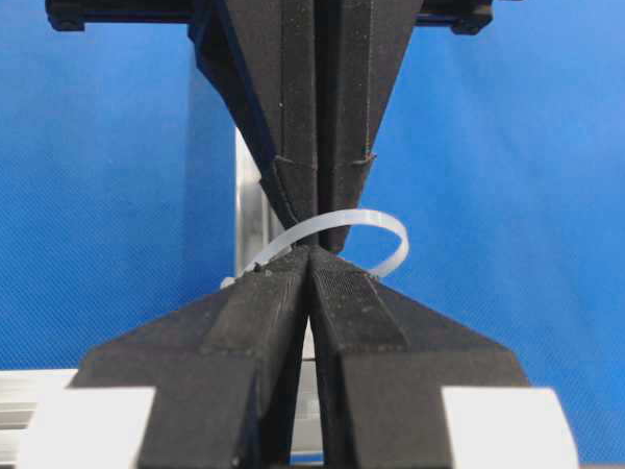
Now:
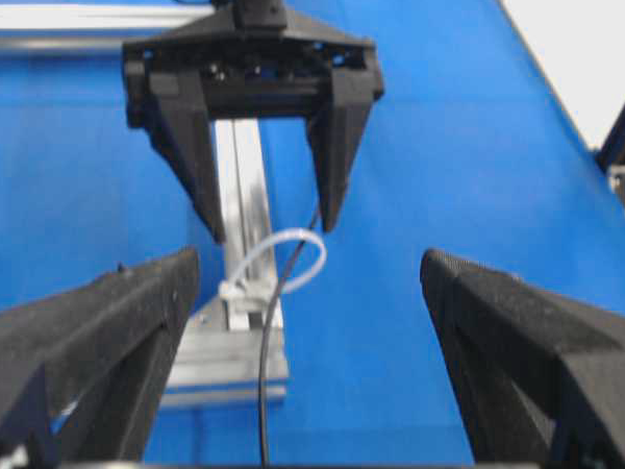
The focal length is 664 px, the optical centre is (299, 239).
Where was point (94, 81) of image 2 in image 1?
out of view
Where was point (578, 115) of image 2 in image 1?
out of view
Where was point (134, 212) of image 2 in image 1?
[105, 140]
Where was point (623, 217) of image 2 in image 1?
out of view
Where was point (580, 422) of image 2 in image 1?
on the gripper
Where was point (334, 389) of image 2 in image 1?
hidden
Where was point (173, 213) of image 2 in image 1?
[164, 143]
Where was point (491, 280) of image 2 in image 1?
on the gripper
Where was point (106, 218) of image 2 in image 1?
[61, 148]
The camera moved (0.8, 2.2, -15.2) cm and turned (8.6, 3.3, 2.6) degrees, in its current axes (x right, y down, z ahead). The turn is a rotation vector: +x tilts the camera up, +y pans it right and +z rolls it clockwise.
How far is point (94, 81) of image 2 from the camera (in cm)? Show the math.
Same point in image 1: out of view, so can't triangulate
Estimated depth ≈ 51.4 cm
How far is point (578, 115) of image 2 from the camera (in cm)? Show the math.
Same point in image 1: out of view, so can't triangulate
Estimated depth ≈ 55.4 cm
